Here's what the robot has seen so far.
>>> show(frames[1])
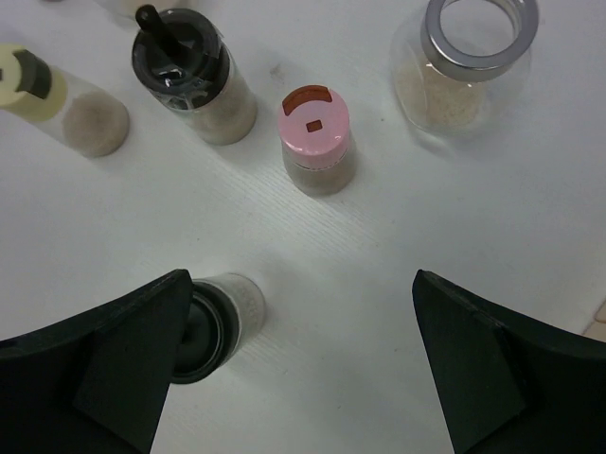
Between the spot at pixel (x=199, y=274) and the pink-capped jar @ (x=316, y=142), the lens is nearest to the pink-capped jar @ (x=316, y=142).
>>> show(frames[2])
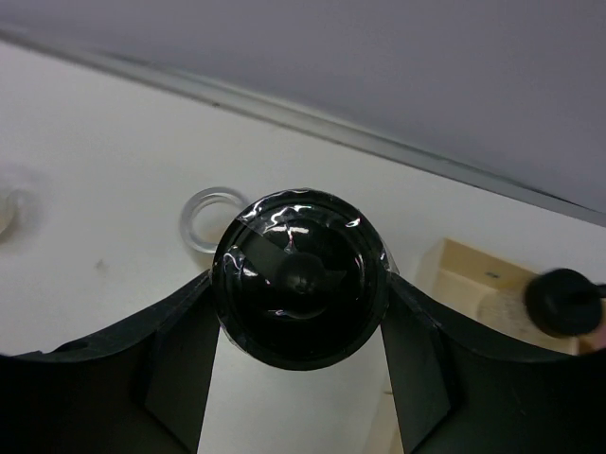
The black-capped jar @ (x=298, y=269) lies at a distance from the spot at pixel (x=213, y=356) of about 0.05 metres.
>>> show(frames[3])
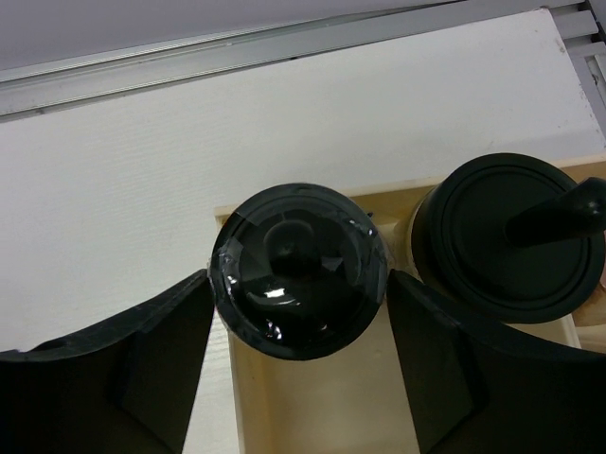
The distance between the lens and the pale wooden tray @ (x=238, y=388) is 0.16 metres.
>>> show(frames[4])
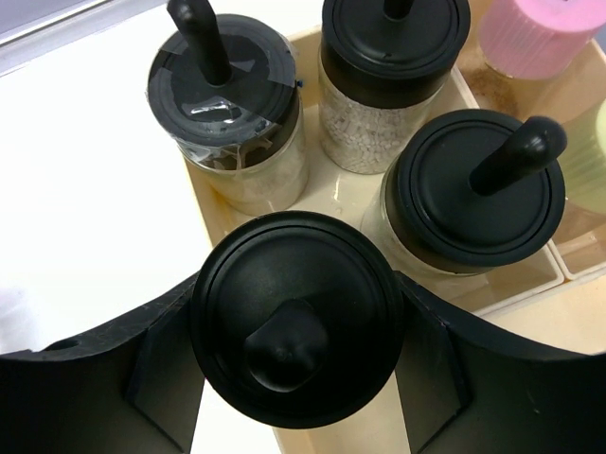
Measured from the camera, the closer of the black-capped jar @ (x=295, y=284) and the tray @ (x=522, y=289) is the black-capped jar.
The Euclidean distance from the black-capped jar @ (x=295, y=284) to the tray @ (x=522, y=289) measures 0.13 metres.
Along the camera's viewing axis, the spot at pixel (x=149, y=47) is 0.28 metres out.
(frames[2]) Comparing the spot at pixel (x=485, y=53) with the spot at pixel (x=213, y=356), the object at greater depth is the spot at pixel (x=485, y=53).
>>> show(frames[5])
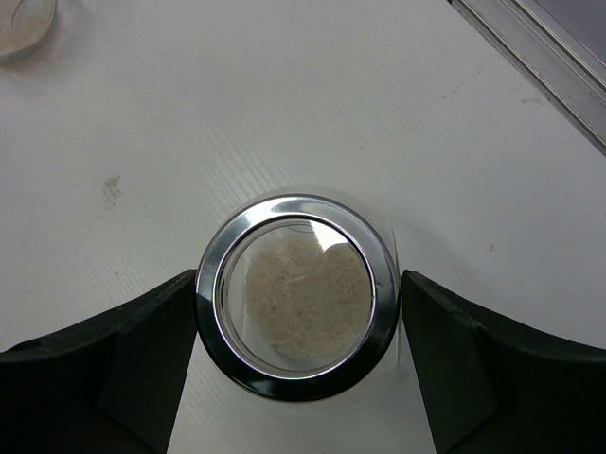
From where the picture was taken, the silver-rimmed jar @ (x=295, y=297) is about 0.22 metres away.
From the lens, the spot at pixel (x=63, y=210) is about 0.24 metres away.
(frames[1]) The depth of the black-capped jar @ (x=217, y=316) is 0.23 metres.
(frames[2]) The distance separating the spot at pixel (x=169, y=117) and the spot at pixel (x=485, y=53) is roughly 0.40 metres.
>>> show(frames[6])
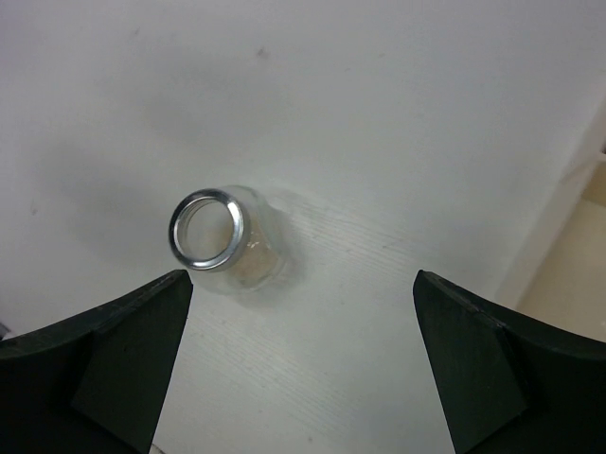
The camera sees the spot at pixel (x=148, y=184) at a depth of 0.45 metres.
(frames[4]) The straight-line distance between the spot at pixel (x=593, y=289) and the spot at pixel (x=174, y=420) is 0.26 metres.
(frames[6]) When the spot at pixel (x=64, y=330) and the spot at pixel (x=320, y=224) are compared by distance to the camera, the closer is the spot at pixel (x=64, y=330).
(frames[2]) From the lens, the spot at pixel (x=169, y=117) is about 0.51 metres away.
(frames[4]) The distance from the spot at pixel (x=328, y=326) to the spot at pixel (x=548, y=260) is 0.13 metres.
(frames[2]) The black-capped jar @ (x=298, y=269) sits 0.12 metres from the camera.
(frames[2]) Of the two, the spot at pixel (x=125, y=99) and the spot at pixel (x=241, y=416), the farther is the spot at pixel (x=125, y=99).
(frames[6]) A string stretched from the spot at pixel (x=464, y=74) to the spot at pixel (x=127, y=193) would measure 0.41 metres.
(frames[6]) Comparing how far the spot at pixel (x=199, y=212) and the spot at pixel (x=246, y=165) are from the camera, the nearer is the spot at pixel (x=199, y=212).
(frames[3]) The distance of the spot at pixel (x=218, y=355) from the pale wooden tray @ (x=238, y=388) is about 0.08 metres.
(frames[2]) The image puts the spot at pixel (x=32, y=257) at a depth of 0.43 metres.
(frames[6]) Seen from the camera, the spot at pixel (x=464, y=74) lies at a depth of 0.38 metres.
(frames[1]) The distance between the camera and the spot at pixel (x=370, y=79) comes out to 0.34 metres.
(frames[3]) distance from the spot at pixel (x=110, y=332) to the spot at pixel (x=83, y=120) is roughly 0.24 metres
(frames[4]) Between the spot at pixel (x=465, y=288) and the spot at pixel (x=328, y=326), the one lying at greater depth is the spot at pixel (x=465, y=288).
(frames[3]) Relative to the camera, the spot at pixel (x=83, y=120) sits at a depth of 0.27 metres.
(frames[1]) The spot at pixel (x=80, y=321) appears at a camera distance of 0.09 metres.
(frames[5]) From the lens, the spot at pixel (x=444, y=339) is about 0.10 metres away.
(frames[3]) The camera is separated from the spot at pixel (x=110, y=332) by 0.08 metres.
